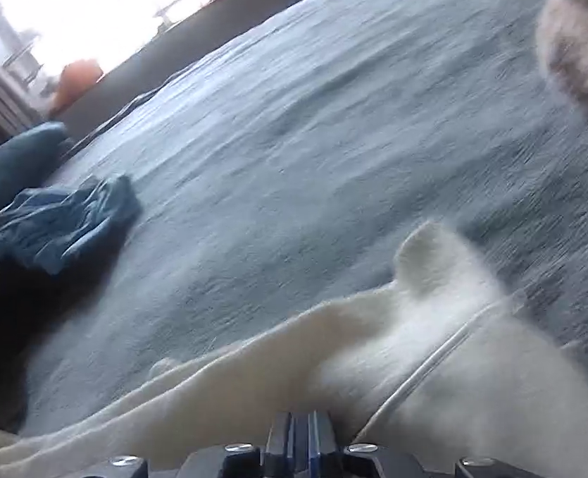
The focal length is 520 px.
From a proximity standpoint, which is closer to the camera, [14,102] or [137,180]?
[137,180]

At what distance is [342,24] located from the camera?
81.3cm

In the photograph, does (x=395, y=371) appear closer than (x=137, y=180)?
Yes

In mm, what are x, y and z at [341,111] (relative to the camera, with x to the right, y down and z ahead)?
(42, -116, 467)

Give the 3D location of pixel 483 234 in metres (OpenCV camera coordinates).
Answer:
(0.081, -0.003, 0.218)

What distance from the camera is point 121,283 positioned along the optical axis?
41.8cm

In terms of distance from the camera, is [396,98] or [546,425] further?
[396,98]

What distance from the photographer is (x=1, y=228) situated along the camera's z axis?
19.67 inches

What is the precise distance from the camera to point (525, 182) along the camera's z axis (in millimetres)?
232

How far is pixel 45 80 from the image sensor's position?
2.309 m

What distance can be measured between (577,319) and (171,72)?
220.8 centimetres

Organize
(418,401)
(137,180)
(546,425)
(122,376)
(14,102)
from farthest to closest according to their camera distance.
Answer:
1. (14,102)
2. (137,180)
3. (122,376)
4. (418,401)
5. (546,425)

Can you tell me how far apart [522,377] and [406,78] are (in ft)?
1.246

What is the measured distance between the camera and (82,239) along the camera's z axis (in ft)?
1.616

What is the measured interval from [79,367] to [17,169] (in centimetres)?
119.0

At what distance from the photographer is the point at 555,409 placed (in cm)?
10.2

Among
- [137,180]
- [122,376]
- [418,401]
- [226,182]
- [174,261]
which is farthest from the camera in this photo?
[137,180]

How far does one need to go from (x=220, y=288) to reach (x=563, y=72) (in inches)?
9.03

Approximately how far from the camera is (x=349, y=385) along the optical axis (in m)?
0.138

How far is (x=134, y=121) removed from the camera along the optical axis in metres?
1.200

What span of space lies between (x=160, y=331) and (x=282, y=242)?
92 millimetres

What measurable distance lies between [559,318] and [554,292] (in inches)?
0.48

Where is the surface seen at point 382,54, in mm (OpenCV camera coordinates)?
(94, -202, 548)
